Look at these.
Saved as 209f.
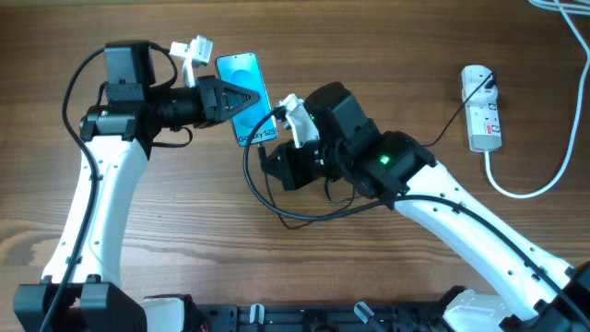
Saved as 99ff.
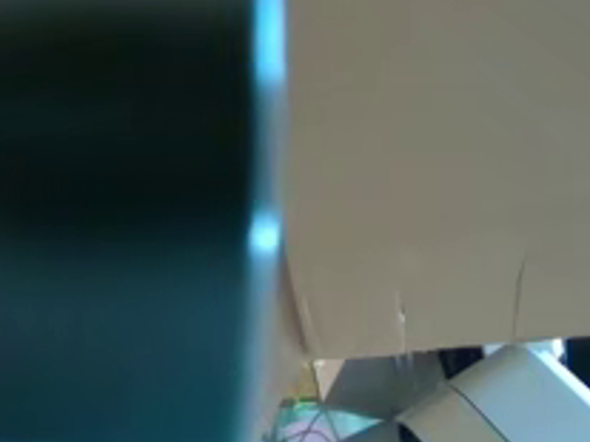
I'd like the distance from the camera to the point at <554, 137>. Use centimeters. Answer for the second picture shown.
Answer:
92.3
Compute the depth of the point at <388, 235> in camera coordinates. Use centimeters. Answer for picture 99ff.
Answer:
99.1
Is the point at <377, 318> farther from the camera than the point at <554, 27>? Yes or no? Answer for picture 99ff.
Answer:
yes
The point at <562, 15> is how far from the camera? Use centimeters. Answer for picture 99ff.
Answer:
88.6
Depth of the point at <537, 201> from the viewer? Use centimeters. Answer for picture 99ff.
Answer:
94.6
